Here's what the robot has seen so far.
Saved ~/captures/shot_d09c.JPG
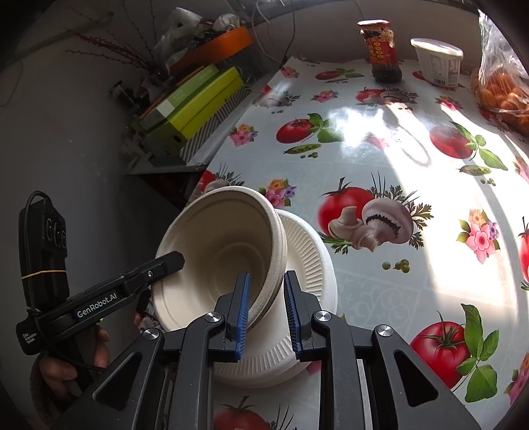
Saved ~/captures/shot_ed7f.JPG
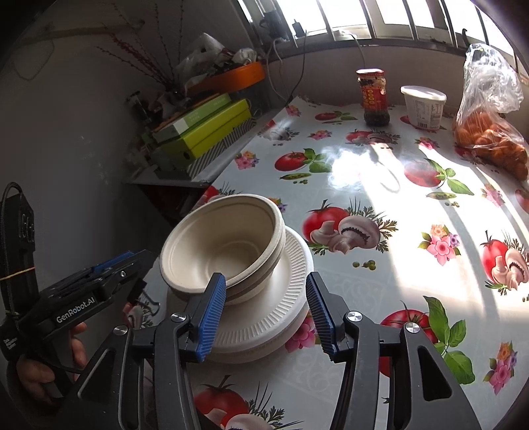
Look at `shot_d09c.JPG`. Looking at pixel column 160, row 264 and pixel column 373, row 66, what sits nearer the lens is pixel column 160, row 264.
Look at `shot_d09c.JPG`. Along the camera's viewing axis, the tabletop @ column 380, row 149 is 0.212 m out.
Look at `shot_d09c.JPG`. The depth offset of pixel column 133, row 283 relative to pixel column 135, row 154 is -0.659 m.
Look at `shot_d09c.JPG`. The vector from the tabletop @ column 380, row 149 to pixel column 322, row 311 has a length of 0.222 m.
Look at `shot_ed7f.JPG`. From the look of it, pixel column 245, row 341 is 0.153 m from the camera.
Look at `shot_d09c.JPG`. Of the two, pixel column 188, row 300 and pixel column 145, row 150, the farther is pixel column 145, row 150.
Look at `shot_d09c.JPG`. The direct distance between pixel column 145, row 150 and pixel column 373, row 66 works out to 0.896 m.
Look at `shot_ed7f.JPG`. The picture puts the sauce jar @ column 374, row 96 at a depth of 0.333 m.
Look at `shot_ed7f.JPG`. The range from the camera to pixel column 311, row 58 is 0.503 m.
